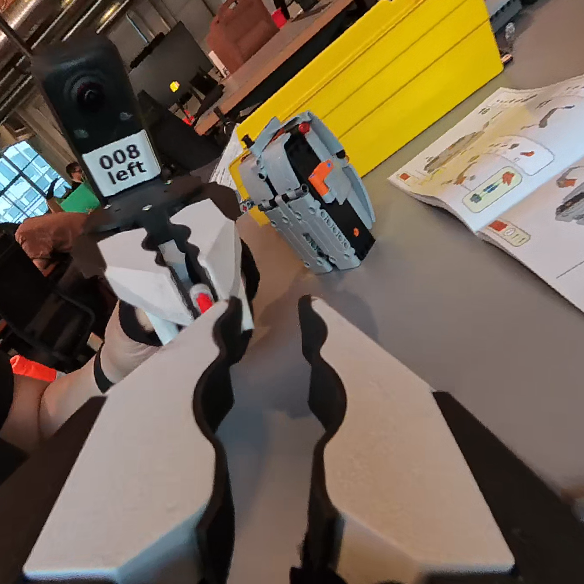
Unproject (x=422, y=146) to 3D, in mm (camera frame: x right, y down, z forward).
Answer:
(126, -139, 483)

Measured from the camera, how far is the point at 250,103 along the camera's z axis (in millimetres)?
1741

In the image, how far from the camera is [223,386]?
0.340ft

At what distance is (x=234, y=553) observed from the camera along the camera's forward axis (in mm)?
237

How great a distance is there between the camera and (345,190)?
378 mm

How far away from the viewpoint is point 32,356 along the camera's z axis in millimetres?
2407

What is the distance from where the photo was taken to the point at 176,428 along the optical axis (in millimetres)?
83

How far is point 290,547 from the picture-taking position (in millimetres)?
219

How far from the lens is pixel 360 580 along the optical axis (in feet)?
0.223

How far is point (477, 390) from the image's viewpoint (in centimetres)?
22.3
